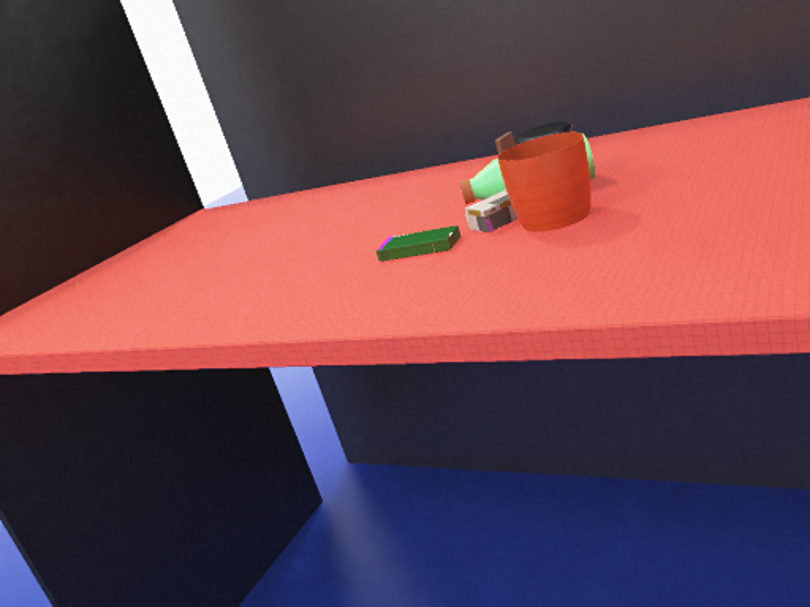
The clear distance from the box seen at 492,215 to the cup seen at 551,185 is 0.9 cm.
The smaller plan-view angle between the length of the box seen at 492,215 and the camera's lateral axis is 31 deg.
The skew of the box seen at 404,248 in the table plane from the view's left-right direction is 20 deg.
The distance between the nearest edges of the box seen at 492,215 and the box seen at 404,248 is 1.8 cm.
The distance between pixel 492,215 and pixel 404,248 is 10.7 cm.
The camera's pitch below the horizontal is 21 deg.
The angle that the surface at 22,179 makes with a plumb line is 0 deg.
